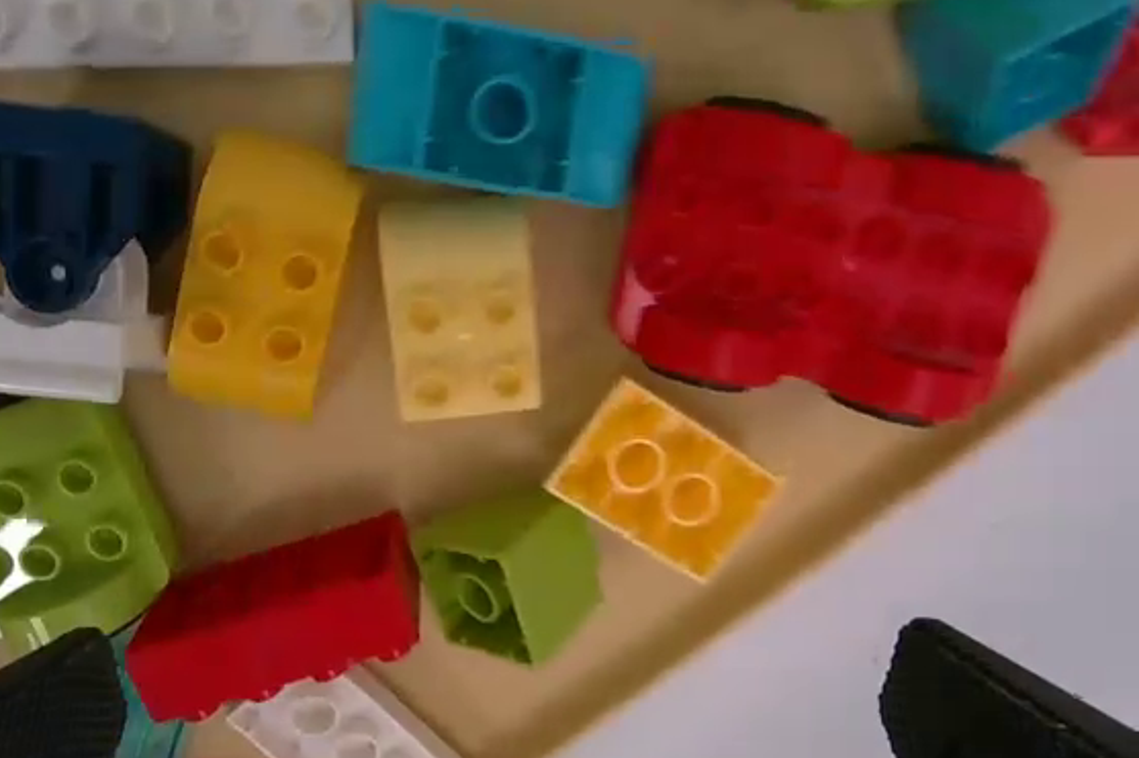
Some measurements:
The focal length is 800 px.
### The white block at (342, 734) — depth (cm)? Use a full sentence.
Seen from the camera, the white block at (342, 734) lies at a depth of 21.2 centimetres.

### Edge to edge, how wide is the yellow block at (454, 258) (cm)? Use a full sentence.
The yellow block at (454, 258) is roughly 3.2 centimetres across.

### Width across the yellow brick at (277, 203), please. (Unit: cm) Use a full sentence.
To fit around the yellow brick at (277, 203), the fingers should spread 3.2 centimetres.

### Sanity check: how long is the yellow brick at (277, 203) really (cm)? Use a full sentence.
The real-world length of the yellow brick at (277, 203) comes to approximately 5.9 centimetres.

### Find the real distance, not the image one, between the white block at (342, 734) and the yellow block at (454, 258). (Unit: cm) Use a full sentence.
Taking depth into account, the white block at (342, 734) and the yellow block at (454, 258) are 13.1 centimetres apart.

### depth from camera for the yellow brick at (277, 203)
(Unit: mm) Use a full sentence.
The distance from the camera to the yellow brick at (277, 203) is 168 millimetres.

